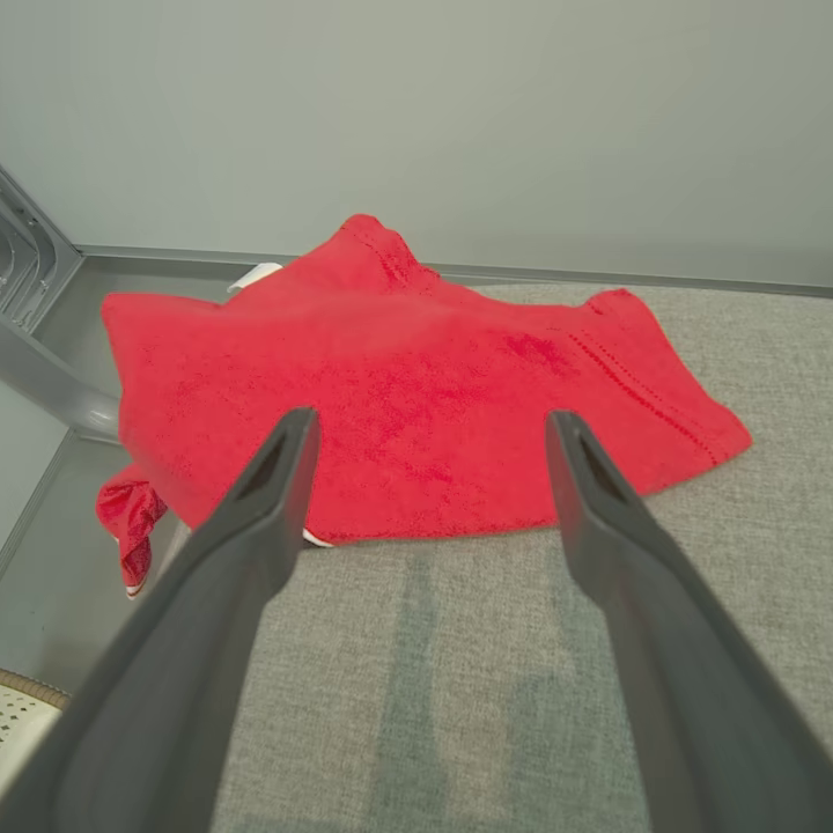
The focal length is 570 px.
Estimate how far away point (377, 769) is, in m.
0.164
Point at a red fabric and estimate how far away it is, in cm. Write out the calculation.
Position in the image: (432, 368)
Edge pixels: (122, 395), (676, 357)
Span in the image = √((676 − 122)² + (395 − 357)²) = 555 px
Real span ≈ 21.7 cm
Distance from the camera = focal length × real span / span in the image = 570 × 21.7 / 555 = 22.3 cm
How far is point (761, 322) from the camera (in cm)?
23.2
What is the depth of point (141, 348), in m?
0.233
